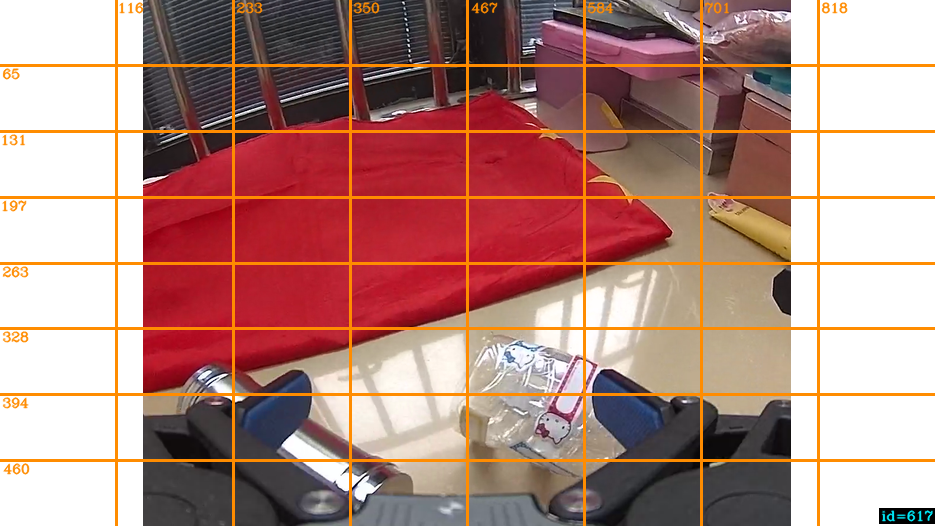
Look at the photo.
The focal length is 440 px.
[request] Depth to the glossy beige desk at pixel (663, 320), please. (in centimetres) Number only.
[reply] 32.7
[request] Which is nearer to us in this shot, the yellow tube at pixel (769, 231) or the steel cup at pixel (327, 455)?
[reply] steel cup
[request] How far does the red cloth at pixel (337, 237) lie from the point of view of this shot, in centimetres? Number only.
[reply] 40.4
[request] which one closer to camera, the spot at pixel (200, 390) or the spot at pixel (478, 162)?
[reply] spot at pixel (200, 390)
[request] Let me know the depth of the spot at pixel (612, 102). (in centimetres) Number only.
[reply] 61.2
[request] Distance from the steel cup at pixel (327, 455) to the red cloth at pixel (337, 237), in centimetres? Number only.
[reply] 24.3
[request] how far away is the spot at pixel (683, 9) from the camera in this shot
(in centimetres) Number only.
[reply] 52.8
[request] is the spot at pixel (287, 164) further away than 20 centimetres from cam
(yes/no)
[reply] yes
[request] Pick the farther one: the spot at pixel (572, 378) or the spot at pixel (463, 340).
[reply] spot at pixel (463, 340)
